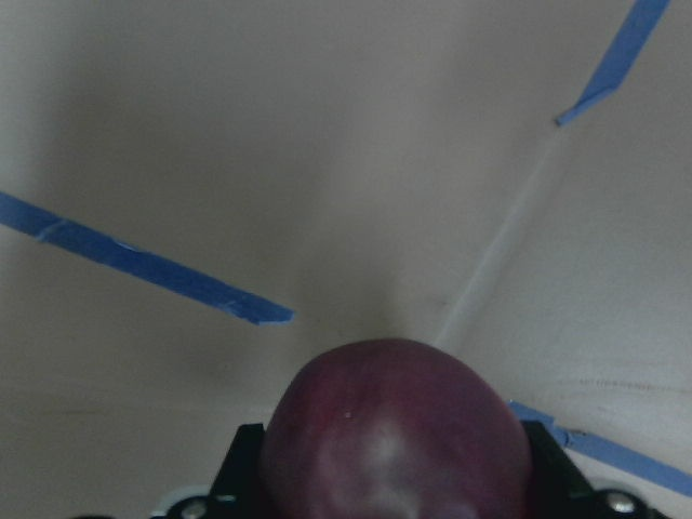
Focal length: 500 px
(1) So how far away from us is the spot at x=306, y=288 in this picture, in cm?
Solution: ~17.2 cm
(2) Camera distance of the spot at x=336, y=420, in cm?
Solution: ~13.0 cm
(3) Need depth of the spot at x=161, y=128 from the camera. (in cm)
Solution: ~15.3 cm
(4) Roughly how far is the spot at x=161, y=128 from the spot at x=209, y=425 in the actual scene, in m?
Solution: ~0.106 m
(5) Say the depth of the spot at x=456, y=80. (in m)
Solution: ~0.156 m
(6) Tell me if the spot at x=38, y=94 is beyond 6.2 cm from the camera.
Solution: Yes
